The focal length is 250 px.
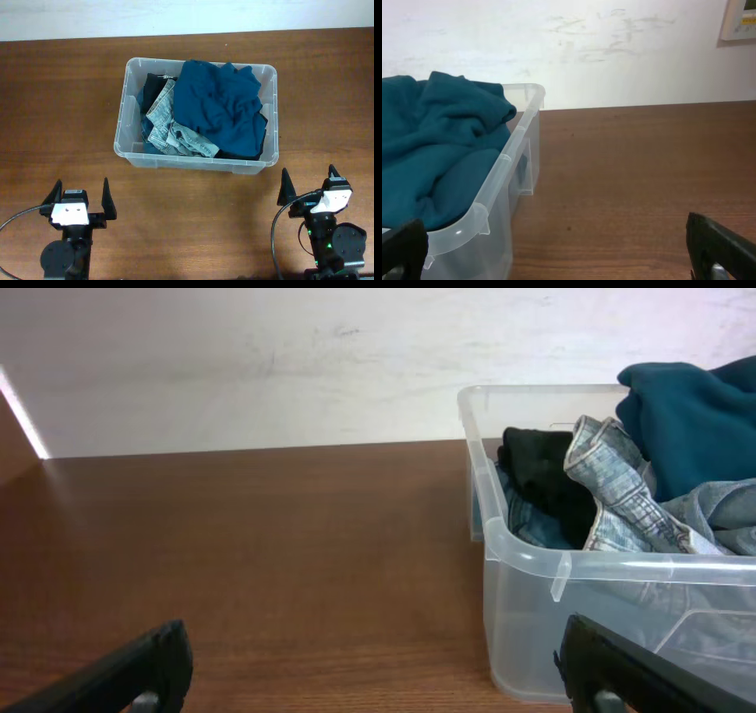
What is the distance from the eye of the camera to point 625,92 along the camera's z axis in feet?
2.045

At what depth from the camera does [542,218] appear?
1.058 ft

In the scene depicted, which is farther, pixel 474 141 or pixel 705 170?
pixel 705 170

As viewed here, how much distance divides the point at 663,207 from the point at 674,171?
0.087 metres

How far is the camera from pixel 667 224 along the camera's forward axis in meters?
0.314

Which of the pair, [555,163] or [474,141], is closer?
[474,141]

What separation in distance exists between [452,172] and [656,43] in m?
0.519

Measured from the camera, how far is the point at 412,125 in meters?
0.249

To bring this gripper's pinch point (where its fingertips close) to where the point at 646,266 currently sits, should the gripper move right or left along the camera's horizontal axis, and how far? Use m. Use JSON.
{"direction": "right", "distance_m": 0.087}

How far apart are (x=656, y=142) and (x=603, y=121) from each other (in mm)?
131

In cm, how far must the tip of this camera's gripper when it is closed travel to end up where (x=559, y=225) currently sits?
23.0

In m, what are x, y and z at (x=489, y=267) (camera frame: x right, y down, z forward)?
(-0.066, 0.106, 0.202)

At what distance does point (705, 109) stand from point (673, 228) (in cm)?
38.9

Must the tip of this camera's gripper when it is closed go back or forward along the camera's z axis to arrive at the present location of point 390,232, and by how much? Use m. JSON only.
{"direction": "back", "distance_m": 0.023}

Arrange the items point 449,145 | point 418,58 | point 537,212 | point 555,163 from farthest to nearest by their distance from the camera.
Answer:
point 418,58 > point 555,163 > point 537,212 > point 449,145

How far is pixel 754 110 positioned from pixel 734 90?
6.3 cm

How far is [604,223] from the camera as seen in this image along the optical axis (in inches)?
12.43

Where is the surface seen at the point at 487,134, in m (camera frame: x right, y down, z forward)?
(-0.097, -0.007, 0.292)

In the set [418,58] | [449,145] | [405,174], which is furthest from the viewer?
[418,58]

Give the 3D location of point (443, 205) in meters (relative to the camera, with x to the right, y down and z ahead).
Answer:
(-0.096, 0.051, 0.186)

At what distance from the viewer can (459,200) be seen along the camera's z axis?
7.72 inches

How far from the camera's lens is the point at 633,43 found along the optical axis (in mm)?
568

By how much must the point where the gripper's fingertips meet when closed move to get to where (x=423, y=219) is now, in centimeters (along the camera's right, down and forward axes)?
(-9.5, 2.2, 7.6)

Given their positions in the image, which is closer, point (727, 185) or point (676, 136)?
point (727, 185)

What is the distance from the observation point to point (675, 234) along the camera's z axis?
301 millimetres

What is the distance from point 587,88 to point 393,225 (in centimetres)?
51.5

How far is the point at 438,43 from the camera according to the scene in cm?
55.5
